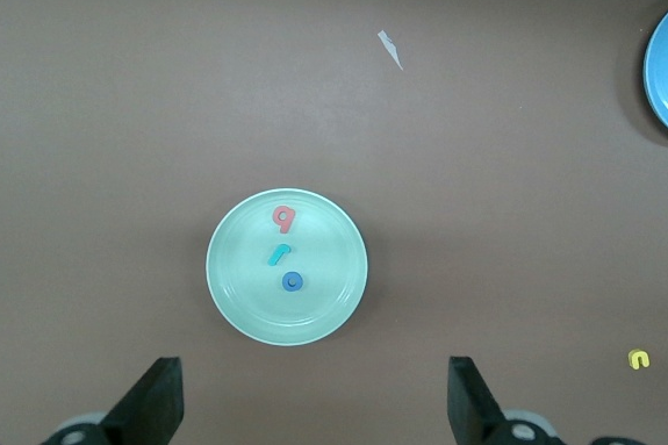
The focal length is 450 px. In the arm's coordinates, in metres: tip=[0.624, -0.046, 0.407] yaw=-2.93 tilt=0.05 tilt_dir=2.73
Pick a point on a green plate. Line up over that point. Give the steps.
Green plate: at (238, 302)
Where the gripper would land: (324, 209)
Error right in the picture ≈ -0.111 m
Error up in the picture ≈ -0.117 m
Picture right, in the arm's axes = (cos(yaw), sin(yaw)) = (cos(-2.93), sin(-2.93)) = (-0.978, -0.210)
Picture up, in the arm's axes = (-sin(yaw), cos(yaw)) = (0.210, -0.978)
Move = error right * picture right + error up * picture up = -0.111 * (-0.978, -0.210) + (-0.117) * (0.210, -0.978) = (0.084, 0.138) m
Goal = tip + move = (0.624, -0.046) + (0.084, 0.138) = (0.708, 0.092) m
Length of the move = sqrt(0.084^2 + 0.138^2) = 0.162 m
Lined up before moving (within 0.02 m)? 0.162 >= 0.02, so no
